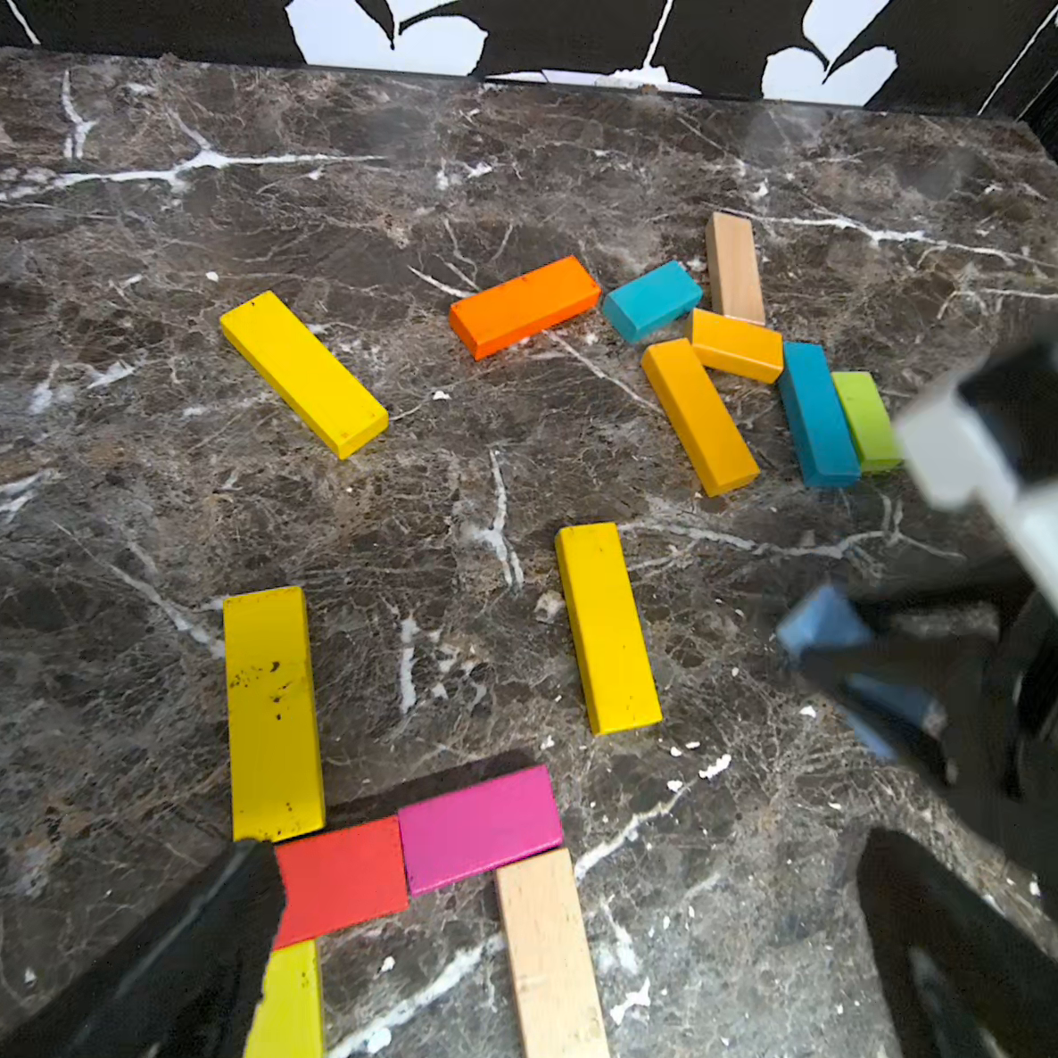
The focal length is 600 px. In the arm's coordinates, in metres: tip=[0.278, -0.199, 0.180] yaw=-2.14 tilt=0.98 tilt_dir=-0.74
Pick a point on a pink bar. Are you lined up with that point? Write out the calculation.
Pink bar: pixel (479, 825)
Where the gripper would land if lowered vertically: (467, 860)
Offset right in the picture ≈ 0.003 m
Offset up in the picture ≈ 0.012 m
Picture right, in the arm's axes = (cos(yaw), sin(yaw)) = (cos(-2.14), sin(-2.14)) = (-0.539, -0.842)
Picture up, in the arm's axes = (-sin(yaw), cos(yaw)) = (0.842, -0.539)
Move = offset right × picture right + offset up × picture up = 0.003 × (-0.539, -0.842) + 0.012 × (0.842, -0.539) = (0.008, -0.009) m
New position = tip + move = (0.278, -0.199) + (0.008, -0.009) = (0.286, -0.208) m
Distance to move = √(0.008² + (-0.009)²) = 0.012 m
Lined up (within 0.02 m)? 0.012 < 0.02, so yes
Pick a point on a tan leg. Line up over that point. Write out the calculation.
Tan leg: pixel (549, 955)
Where the gripper would land if lowered vertically: (467, 860)
Offset right in the picture ≈ 0.031 m
Offset up in the picture ≈ -0.029 m
Picture right, in the arm's axes = (cos(yaw), sin(yaw)) = (cos(-2.14), sin(-2.14)) = (-0.539, -0.842)
Picture up, in the arm's axes = (-sin(yaw), cos(yaw)) = (0.842, -0.539)
Move = offset right × picture right + offset up × picture up = 0.031 × (-0.539, -0.842) + (-0.029) × (0.842, -0.539) = (-0.041, -0.010) m
New position = tip + move = (0.278, -0.199) + (-0.041, -0.010) = (0.237, -0.209) m
Distance to move = √((-0.041)² + (-0.010)²) = 0.042 m
Lined up to begin with (within 0.02 m)? 0.042 ≥ 0.02, so no
